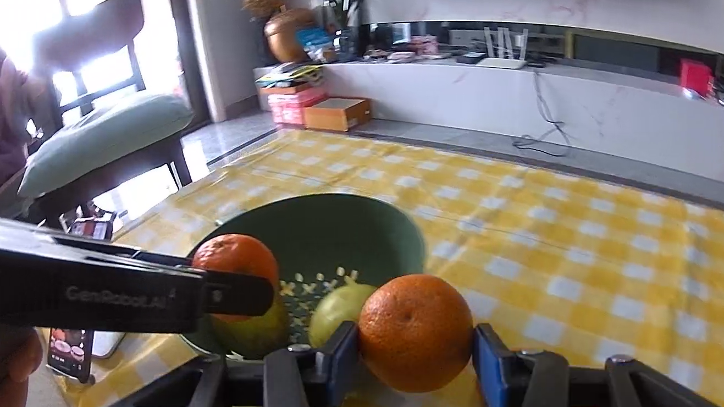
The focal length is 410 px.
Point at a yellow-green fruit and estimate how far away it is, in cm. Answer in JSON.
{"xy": [344, 301], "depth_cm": 27.0}
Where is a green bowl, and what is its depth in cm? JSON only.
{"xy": [326, 239], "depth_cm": 37.7}
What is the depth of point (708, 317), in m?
0.297
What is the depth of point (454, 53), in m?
1.898
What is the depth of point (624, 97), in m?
1.395
